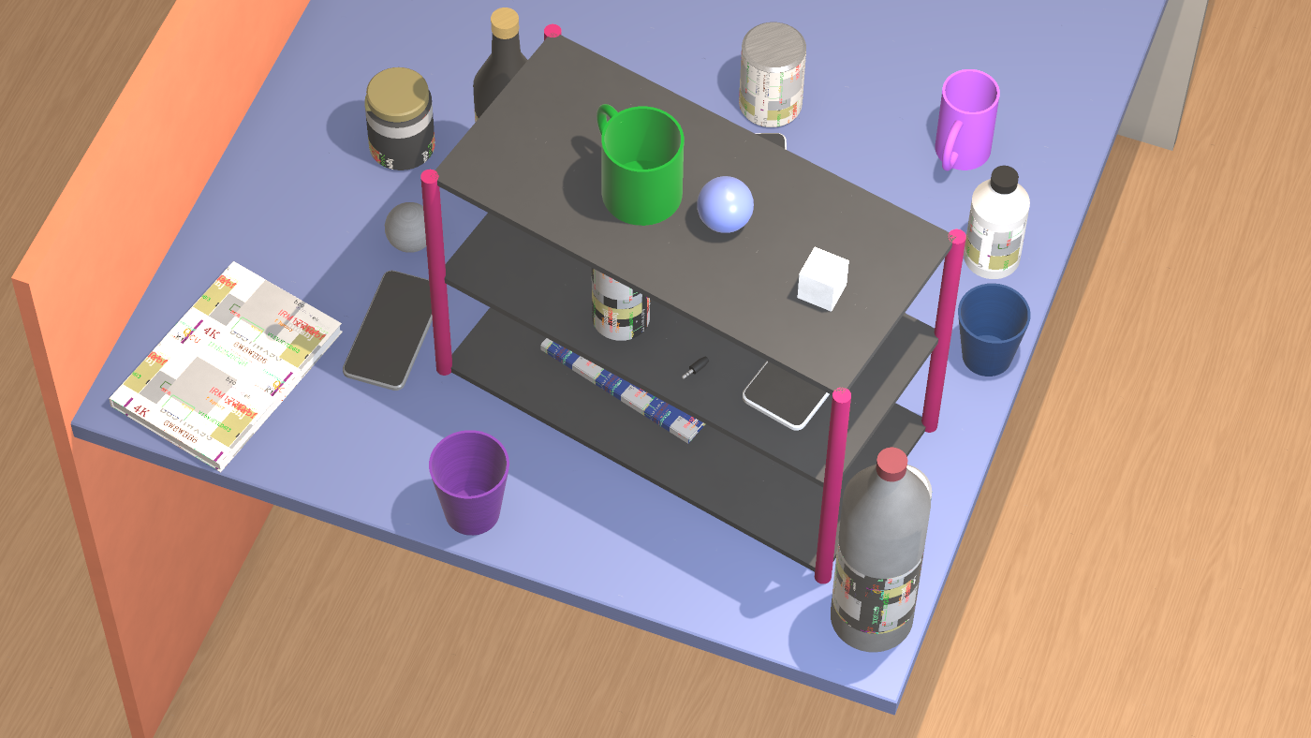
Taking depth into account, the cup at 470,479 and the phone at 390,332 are 0.22 m apart.
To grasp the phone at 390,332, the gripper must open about 0.07 m.
